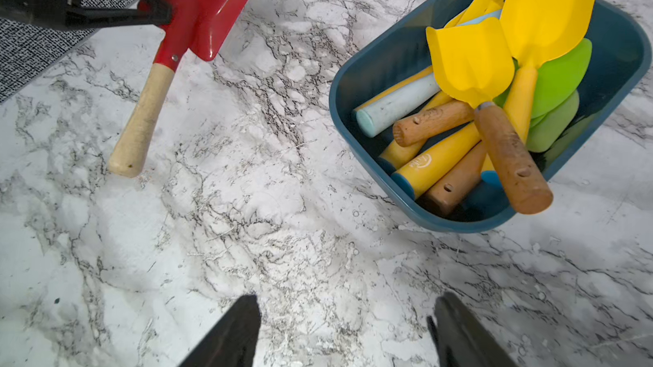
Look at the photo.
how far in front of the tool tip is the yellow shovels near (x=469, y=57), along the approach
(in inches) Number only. 7.9
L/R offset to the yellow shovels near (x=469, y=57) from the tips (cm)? 11.2 to the right
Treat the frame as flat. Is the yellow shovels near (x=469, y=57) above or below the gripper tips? above
